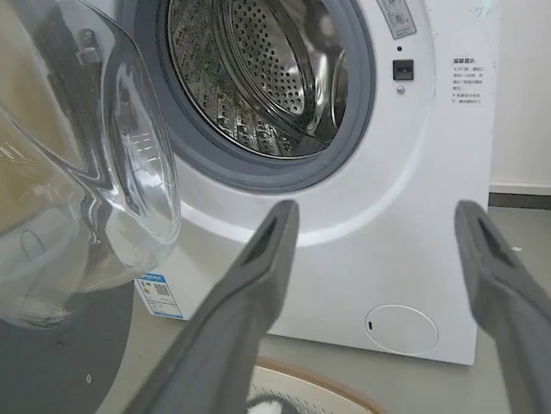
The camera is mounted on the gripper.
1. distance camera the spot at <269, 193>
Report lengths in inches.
22.5 inches
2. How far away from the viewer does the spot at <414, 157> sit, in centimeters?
43.8 centimeters
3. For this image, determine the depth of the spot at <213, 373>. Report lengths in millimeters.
71 millimeters
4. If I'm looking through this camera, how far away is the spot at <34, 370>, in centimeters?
29.4 centimeters
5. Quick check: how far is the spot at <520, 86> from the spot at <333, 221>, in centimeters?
56.9 centimeters
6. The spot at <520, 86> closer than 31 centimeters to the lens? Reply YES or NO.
NO
